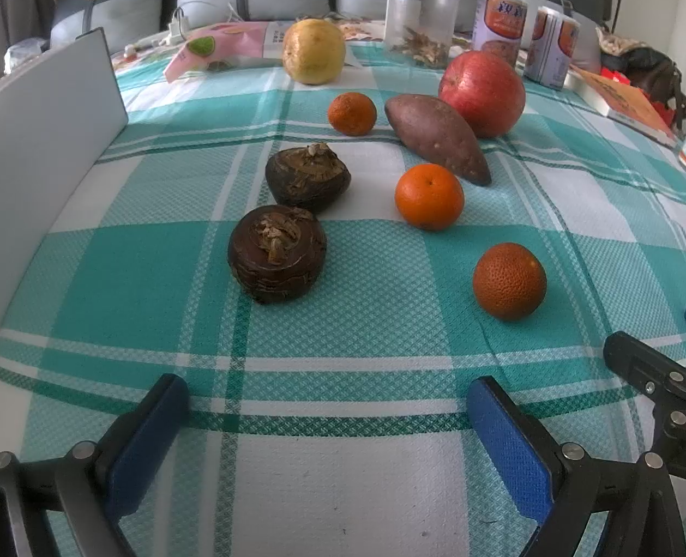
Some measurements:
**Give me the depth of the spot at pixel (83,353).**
11 centimeters.

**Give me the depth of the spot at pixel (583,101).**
35 centimeters.

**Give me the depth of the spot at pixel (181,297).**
13 centimeters.

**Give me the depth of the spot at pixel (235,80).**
29 centimeters.

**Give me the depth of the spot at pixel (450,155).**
18 centimeters.

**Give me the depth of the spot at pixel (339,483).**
9 centimeters.

